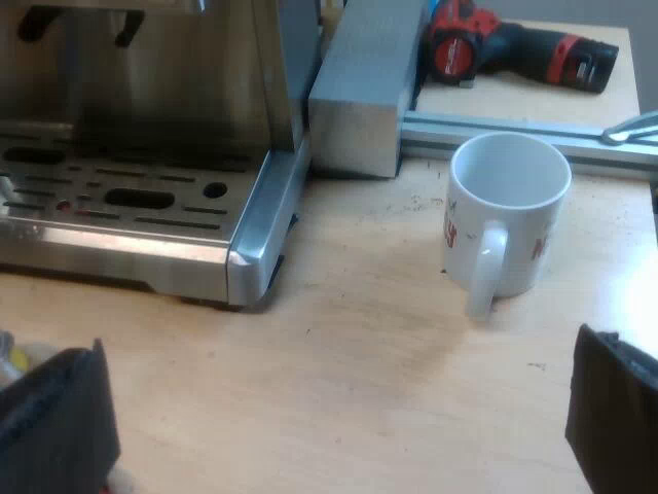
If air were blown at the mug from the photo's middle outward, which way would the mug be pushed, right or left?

right

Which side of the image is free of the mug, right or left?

left

